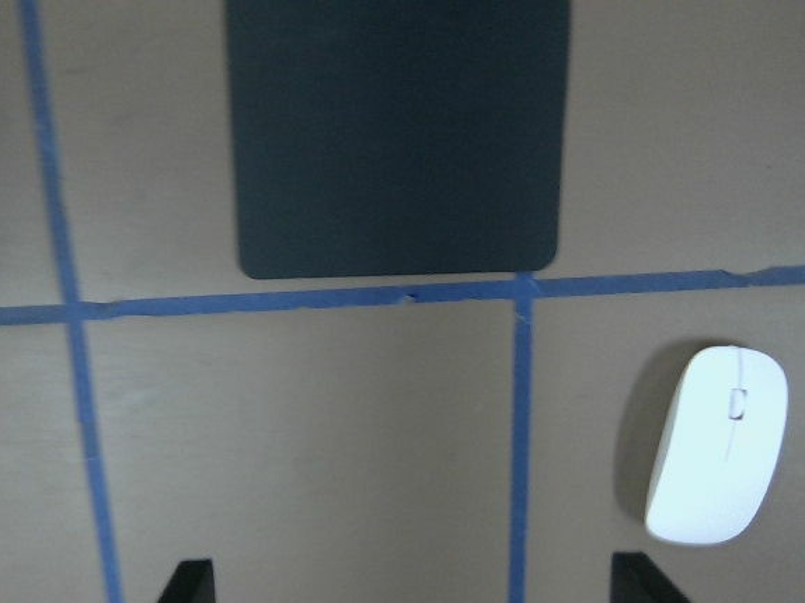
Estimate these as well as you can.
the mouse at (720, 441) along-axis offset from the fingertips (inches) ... 6.8
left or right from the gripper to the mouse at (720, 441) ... right
